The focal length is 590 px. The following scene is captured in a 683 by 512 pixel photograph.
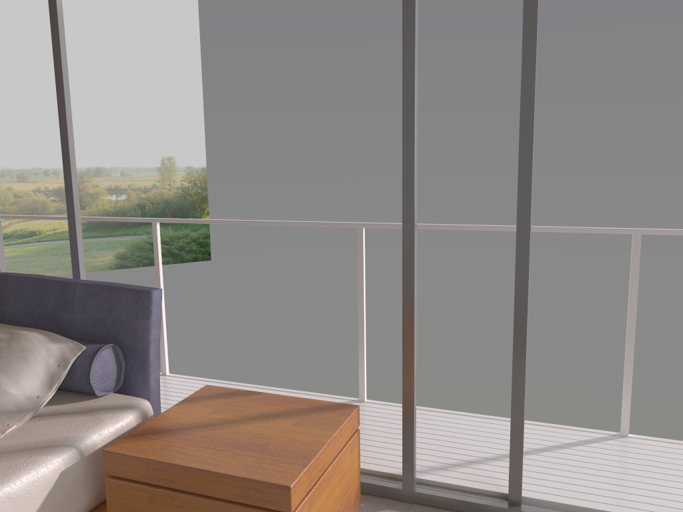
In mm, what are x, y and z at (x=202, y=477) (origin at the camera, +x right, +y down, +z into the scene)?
(-389, 621, 1655)

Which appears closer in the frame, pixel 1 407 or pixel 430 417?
pixel 1 407

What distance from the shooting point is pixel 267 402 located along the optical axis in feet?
6.92

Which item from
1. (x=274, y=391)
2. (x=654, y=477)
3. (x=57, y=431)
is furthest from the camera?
(x=274, y=391)

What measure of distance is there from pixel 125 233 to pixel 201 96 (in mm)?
5823

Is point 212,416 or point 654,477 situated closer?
point 212,416

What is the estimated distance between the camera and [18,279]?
2484mm

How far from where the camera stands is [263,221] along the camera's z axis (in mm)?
3363

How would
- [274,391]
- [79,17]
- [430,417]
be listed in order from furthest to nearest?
[79,17], [274,391], [430,417]

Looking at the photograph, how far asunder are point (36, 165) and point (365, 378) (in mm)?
19856

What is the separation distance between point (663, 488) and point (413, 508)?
3.35 ft

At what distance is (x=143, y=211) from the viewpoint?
21758mm

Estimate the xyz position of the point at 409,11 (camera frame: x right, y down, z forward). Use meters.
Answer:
(0.25, -0.89, 2.16)

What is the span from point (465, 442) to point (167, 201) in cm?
2078

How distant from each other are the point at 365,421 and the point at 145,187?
66.5ft

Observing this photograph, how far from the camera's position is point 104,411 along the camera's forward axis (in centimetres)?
205

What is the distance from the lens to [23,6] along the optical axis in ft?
62.5

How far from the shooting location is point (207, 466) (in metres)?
1.67

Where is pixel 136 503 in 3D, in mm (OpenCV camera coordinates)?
(-610, 737, 1759)

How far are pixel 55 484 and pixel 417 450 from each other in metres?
1.59

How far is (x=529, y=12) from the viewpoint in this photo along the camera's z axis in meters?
2.05

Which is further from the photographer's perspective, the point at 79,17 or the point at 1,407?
the point at 79,17

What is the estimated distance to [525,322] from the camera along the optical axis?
2216mm
